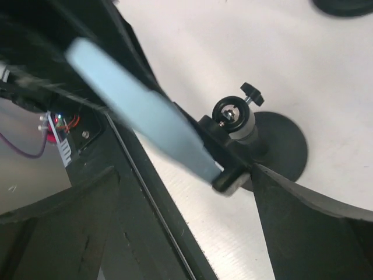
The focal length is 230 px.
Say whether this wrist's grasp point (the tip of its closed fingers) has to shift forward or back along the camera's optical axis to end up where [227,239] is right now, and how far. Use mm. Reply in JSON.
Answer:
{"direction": "forward", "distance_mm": 158}

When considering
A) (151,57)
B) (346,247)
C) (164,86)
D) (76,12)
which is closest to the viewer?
(346,247)

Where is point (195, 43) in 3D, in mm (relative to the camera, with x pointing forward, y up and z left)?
(404, 176, -15)

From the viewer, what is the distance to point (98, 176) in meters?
0.121

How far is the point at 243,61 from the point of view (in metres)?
0.360

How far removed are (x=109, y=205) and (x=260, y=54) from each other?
12.73 inches

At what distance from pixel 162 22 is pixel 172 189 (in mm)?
324

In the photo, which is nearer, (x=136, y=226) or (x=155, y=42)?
(x=136, y=226)

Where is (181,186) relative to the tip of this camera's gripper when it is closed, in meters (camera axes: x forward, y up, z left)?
(0.202, -0.049, 0.007)

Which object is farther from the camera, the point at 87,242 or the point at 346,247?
the point at 87,242

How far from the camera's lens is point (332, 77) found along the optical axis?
0.304m

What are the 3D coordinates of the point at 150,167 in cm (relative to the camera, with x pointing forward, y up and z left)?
(38.1, -4.0, 6.2)

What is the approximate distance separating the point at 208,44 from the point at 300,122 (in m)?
0.203

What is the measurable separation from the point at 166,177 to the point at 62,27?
0.293 metres

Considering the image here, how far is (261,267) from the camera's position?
0.284 metres

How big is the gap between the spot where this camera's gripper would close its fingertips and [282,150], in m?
0.198

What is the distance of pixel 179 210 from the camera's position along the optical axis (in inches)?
13.50

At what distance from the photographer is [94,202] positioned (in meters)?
0.109

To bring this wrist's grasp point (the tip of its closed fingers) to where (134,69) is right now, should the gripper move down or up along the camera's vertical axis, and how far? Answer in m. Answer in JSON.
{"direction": "up", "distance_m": 0.047}

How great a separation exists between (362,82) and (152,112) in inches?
12.71

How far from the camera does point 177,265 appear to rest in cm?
32.3

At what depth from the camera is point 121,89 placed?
0.287 ft

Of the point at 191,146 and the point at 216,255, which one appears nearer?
the point at 191,146

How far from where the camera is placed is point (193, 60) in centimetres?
39.7

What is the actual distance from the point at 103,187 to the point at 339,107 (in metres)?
0.305

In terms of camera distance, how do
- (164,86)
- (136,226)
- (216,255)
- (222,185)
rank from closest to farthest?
1. (222,185)
2. (216,255)
3. (136,226)
4. (164,86)

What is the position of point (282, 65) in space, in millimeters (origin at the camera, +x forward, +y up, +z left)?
(335, 116, -141)
